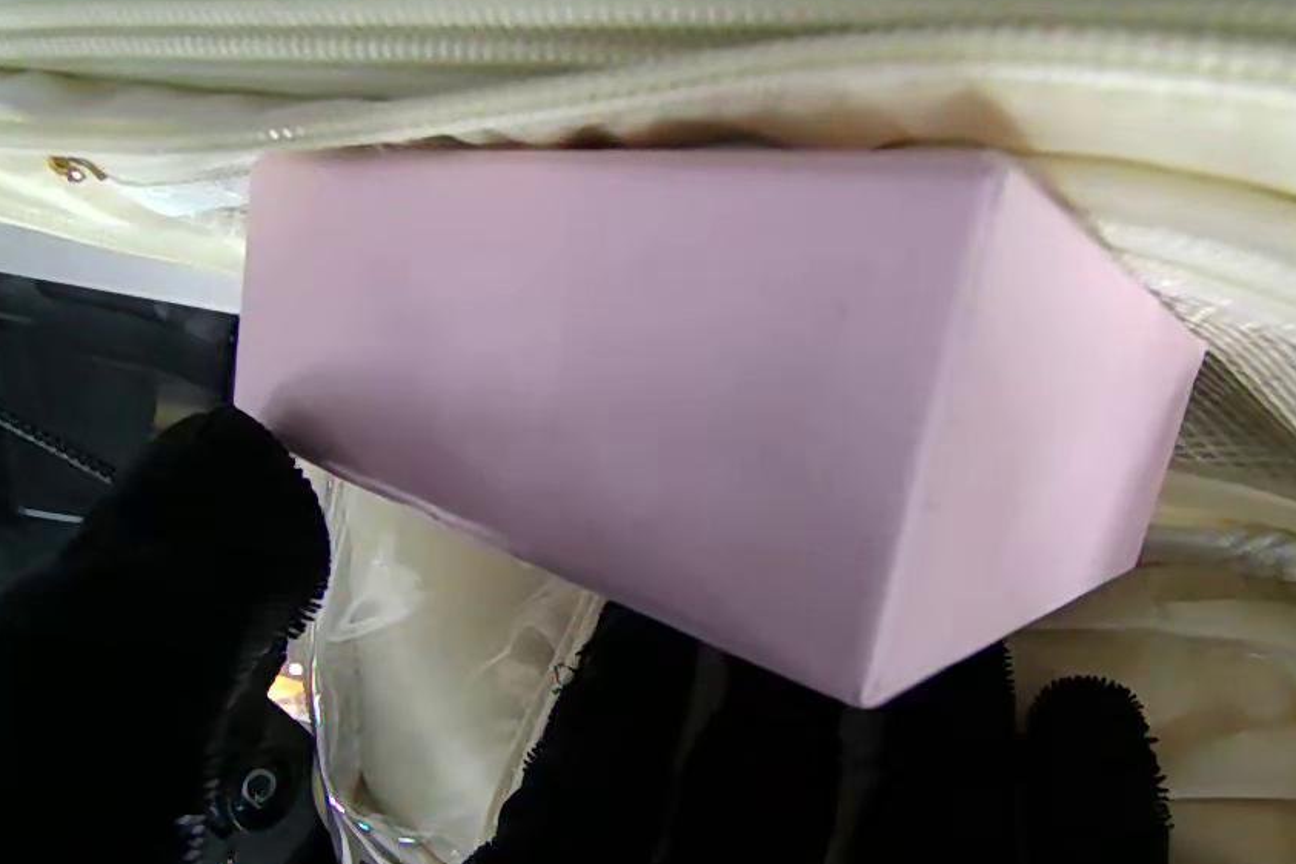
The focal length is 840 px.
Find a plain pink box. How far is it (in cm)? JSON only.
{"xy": [778, 382], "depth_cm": 5.9}
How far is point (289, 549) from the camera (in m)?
0.080
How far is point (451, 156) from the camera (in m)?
0.074
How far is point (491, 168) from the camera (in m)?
0.072
